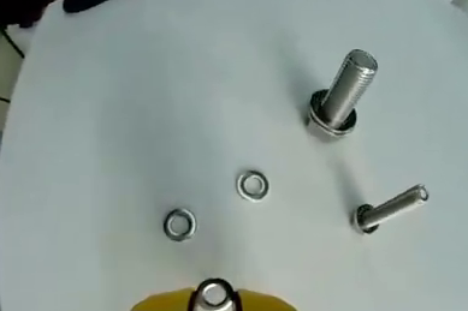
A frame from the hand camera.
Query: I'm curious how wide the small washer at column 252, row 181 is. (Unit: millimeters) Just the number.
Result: 19
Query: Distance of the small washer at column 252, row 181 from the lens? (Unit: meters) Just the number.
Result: 0.156
